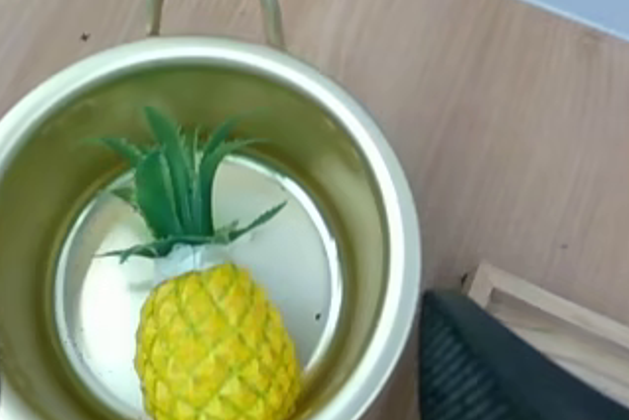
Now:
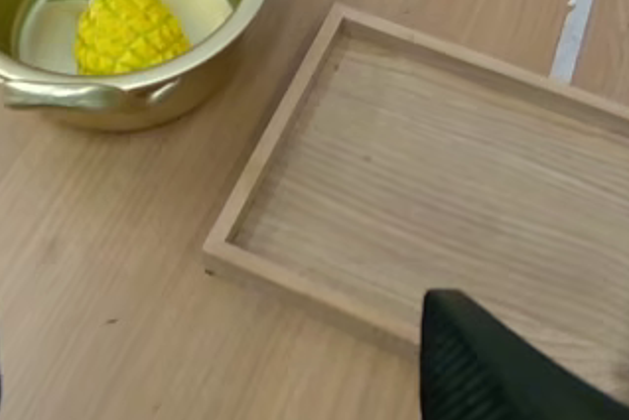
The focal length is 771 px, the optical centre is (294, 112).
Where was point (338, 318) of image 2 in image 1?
out of view
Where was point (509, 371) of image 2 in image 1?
on the gripper
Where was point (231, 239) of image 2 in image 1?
out of view
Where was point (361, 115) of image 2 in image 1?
out of view
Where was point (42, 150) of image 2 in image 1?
out of view
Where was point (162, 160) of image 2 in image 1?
out of view
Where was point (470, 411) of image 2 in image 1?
on the gripper
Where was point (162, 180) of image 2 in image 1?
out of view
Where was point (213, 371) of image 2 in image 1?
out of view
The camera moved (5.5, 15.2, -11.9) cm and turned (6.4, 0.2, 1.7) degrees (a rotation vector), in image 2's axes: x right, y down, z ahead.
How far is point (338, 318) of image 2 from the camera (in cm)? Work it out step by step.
In image 1: out of view, so can't triangulate
Depth by eye ≈ 34.3 cm
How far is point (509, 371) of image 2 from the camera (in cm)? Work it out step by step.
In image 1: it moves with the camera, so can't triangulate
Depth by eye ≈ 8.5 cm
